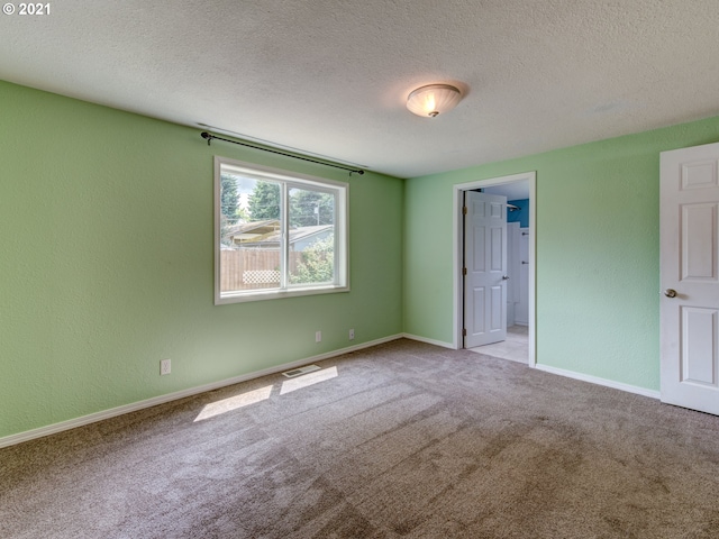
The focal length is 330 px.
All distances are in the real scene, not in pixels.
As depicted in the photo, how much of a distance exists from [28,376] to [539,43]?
3754 millimetres

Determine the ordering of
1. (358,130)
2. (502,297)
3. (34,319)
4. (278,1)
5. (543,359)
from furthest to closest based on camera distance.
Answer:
1. (502,297)
2. (543,359)
3. (358,130)
4. (34,319)
5. (278,1)

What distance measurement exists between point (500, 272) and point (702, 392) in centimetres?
252

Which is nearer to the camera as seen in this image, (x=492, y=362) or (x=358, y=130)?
(x=358, y=130)

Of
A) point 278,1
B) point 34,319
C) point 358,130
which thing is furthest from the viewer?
point 358,130

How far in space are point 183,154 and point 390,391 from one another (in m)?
2.79

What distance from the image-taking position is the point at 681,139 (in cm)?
282

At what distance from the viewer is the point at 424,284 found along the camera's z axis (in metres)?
4.77

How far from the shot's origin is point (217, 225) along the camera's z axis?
3.10 meters

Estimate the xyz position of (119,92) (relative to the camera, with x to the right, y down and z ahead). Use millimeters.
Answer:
(-1663, -1227, 2320)

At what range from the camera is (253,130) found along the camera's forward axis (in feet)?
9.83

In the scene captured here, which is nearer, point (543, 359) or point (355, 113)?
point (355, 113)

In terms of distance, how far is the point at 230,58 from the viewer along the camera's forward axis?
1923mm

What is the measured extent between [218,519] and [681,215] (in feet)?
12.5

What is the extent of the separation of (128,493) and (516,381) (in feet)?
10.5

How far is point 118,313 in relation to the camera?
2.60m

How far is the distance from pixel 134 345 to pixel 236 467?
1.41 meters

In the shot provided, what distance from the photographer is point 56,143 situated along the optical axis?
92.4 inches

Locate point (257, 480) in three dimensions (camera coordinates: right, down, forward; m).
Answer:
(-0.57, 1.17, 1.87)

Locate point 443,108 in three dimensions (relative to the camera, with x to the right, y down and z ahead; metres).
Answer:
(0.58, -1.12, 2.32)

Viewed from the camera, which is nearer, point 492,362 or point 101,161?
point 101,161

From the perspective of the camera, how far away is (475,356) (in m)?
4.13

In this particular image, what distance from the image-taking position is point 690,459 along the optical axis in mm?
2025
